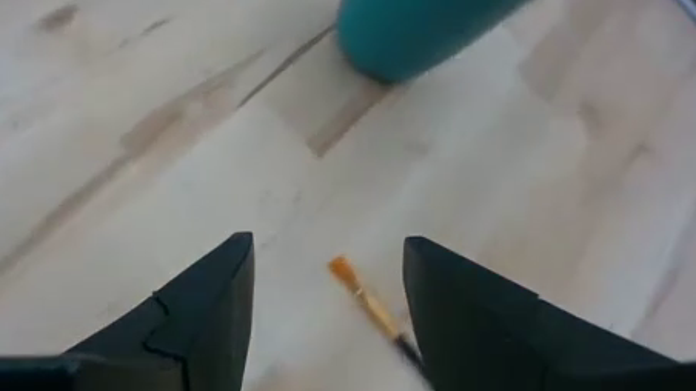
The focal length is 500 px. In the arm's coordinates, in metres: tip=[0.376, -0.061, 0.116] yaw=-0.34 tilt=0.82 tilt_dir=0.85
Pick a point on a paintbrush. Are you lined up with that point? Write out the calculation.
Paintbrush: at (339, 268)
Going straight down, the gripper lands at: (216, 311)
Error right in the picture ≈ 0.052 m
Error up in the picture ≈ 0.020 m
Picture right, in the arm's axes = (cos(yaw), sin(yaw)) = (cos(-0.34), sin(-0.34)) = (0.943, -0.333)
Picture up, in the arm's axes = (-sin(yaw), cos(yaw)) = (0.333, 0.943)
Move = error right * picture right + error up * picture up = 0.052 * (0.943, -0.333) + 0.020 * (0.333, 0.943) = (0.056, 0.002) m
Goal = tip + move = (0.376, -0.061) + (0.056, 0.002) = (0.432, -0.059) m
Distance to move = sqrt(0.056^2 + 0.002^2) = 0.056 m
Lined up (within 0.02 m)? 0.056 >= 0.02, so no
